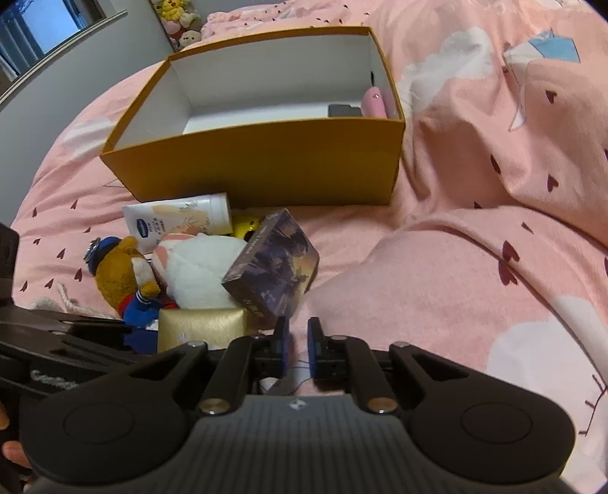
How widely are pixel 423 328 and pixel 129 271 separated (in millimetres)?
208

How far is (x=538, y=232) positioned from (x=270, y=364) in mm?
150

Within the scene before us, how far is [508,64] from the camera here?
0.500ft

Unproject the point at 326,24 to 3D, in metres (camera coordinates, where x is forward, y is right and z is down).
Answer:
(0.397, 0.045, -0.427)

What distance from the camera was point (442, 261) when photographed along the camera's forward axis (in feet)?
0.444

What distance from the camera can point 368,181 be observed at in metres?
0.251

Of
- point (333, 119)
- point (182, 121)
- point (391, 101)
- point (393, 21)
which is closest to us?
point (333, 119)

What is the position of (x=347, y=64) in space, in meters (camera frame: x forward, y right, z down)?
(0.324, 0.062, -0.262)

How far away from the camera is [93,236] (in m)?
0.257

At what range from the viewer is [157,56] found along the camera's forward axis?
54.53 inches

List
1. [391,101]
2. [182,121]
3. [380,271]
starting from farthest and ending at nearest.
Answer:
[182,121] > [391,101] > [380,271]

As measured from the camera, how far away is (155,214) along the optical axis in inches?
9.50

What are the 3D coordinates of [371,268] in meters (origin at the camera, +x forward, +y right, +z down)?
(0.169, 0.042, 0.008)

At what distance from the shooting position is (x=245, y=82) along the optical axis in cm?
35.7

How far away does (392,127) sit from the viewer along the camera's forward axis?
0.189m

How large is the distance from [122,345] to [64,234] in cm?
19.7

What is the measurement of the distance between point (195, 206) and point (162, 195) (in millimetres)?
67

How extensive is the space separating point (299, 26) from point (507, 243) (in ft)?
1.675

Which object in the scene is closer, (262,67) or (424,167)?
(424,167)

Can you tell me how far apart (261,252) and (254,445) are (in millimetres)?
158

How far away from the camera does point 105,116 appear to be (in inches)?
12.69

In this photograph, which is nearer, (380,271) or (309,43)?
(380,271)
